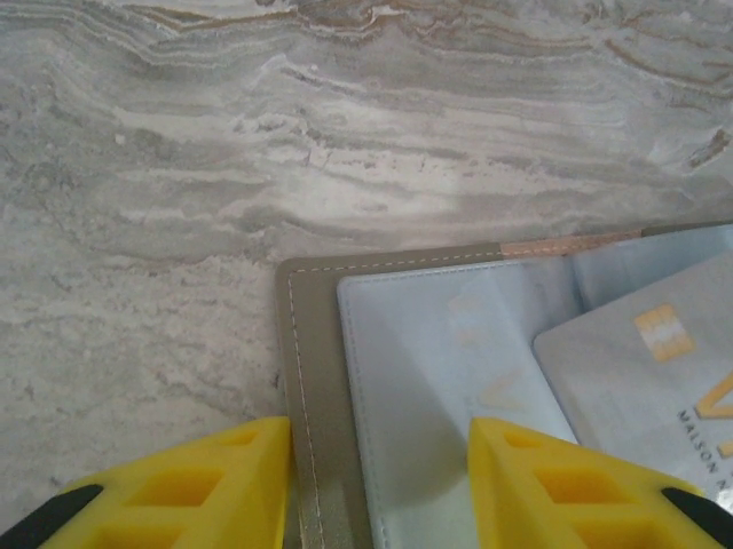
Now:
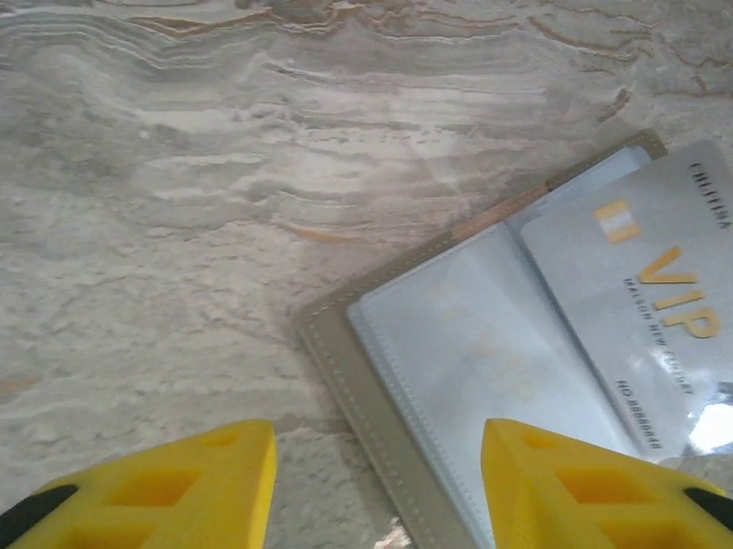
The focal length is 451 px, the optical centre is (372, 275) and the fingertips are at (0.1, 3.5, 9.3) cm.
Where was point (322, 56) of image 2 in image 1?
[353, 65]
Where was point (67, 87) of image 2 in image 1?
[35, 77]
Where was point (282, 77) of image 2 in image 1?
[301, 85]
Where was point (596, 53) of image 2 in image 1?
[686, 86]
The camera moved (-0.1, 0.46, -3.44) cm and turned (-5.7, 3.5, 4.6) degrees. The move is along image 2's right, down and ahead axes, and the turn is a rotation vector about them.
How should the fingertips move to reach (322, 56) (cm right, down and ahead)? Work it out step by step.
Match in image 1: (353, 65)
Lens distortion: small
Corrected for the turn = (353, 65) rotated by (5.7, -3.5, -4.6) degrees = (304, 10)
Disparity in y = 10 − 56 = -46 px
Pixels from centre = 10 − 275 = -265 px
Depth = (focal length × move down − pixels from centre × move ahead) / disparity = (451 × 0.46 − (-265) × (-3.44)) / (-46) = (207.46 − 911.6) / (-46) = -704.14 / (-46) = 15.3 cm
Right of the camera = (x − centre x) × depth / focal length = (322 − 372) × 15.3 / 451 = -1.7 cm
Down from the camera = (y − centre y) × depth / focal length = (56 − 275) × 15.3 / 451 = -7.4 cm
Offset = (right, down, depth) − fingertips = (-1.7, -7.4, 15.3) − (0.1, 3.5, 9.3) = (-1.8, -10.9, 6.0) cm
Is that point where the fingertips would close? no
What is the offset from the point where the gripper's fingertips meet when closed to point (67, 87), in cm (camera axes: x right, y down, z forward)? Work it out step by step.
Match in image 1: (35, 77)
Lens distortion: small
Corrected for the turn = (35, 77) rotated by (5.7, -3.5, -4.6) degrees = (-47, 41)
Disparity in x = -47 − 67 = -114 px
Pixels from centre = -47 − 372 = -419 px
Depth = (focal length × move right − pixels from centre × move ahead) / disparity = (451 × (-0.1) − (-419) × (-3.44)) / (-114) = (-45.1 − 1441.36) / (-114) = -1486.46 / (-114) = 13.0 cm
Right of the camera = (x − centre x) × depth / focal length = (67 − 372) × 13.0 / 451 = -8.8 cm
Down from the camera = (y − centre y) × depth / focal length = (87 − 275) × 13.0 / 451 = -5.4 cm
Offset = (right, down, depth) − fingertips = (-8.8, -5.4, 13.0) − (0.1, 3.5, 9.3) = (-8.9, -8.9, 3.7) cm
Is that point where the fingertips would close? no
